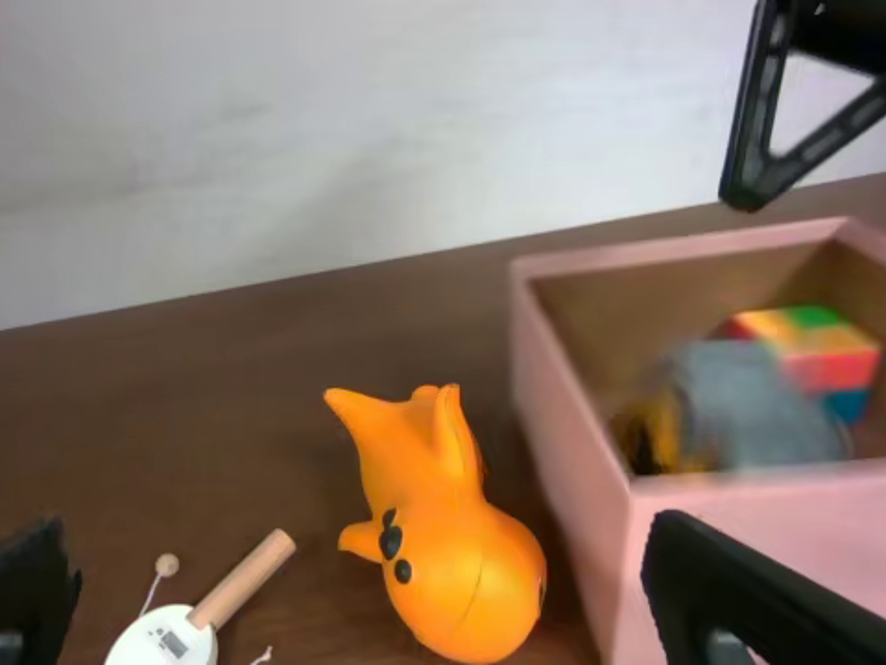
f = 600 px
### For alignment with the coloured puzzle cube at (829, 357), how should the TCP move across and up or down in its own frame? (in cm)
Right 24.4 cm / down 7.6 cm.

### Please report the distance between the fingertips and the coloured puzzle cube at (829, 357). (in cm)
About 32.8 cm.

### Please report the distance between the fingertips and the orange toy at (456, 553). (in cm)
About 14.0 cm.

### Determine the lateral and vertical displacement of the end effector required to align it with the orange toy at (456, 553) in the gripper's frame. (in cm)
Right 3.4 cm / down 9.9 cm.

